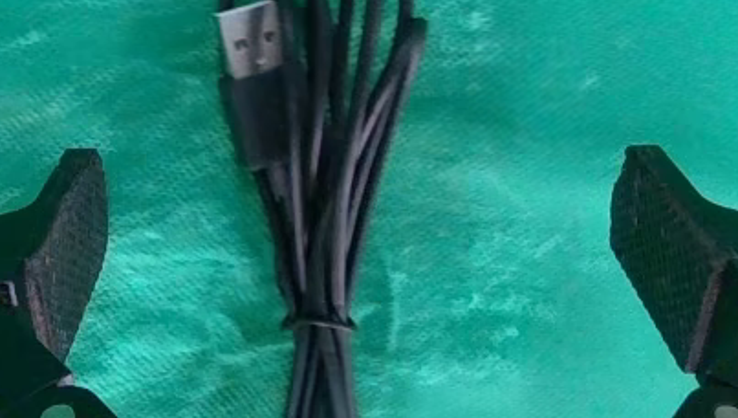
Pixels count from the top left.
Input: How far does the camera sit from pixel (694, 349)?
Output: Somewhere near 4.9 in.
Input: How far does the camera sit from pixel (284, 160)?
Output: Somewhere near 6.0 in.
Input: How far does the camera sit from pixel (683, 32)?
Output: Somewhere near 6.8 in.
